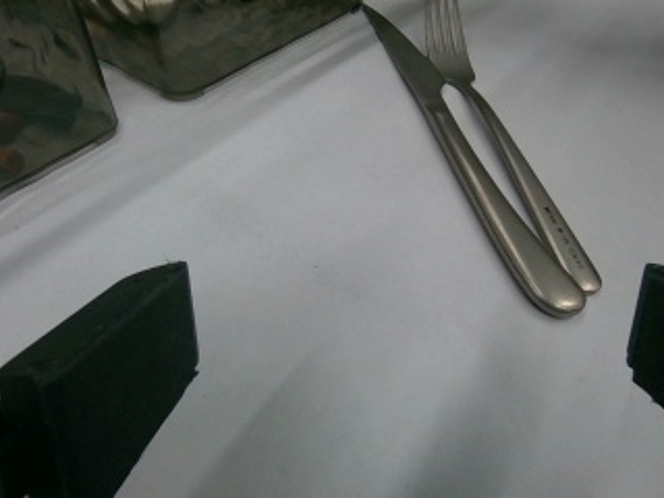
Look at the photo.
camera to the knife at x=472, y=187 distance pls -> 17.4 centimeters
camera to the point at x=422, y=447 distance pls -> 11.7 centimeters
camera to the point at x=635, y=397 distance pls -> 12.8 centimeters
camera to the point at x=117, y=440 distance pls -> 7.0 centimeters
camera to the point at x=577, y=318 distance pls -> 14.5 centimeters
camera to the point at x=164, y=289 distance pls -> 8.1 centimeters
